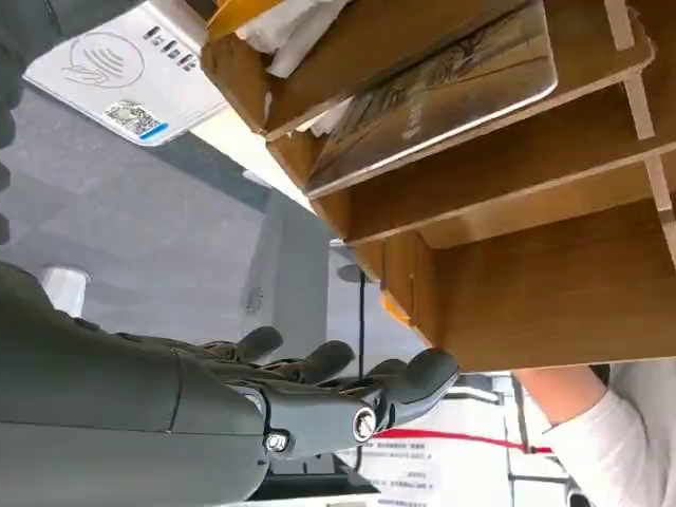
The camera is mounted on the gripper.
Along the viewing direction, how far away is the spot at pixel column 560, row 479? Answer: Roughly 5166 millimeters.
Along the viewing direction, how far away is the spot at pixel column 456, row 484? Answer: Roughly 4841 millimeters.
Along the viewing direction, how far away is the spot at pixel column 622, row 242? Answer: Roughly 190 millimeters.
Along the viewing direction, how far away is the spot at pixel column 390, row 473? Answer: Roughly 5193 millimeters.
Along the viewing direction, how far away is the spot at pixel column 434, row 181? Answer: Roughly 166 millimeters.
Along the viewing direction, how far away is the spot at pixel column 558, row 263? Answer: Roughly 202 millimeters.
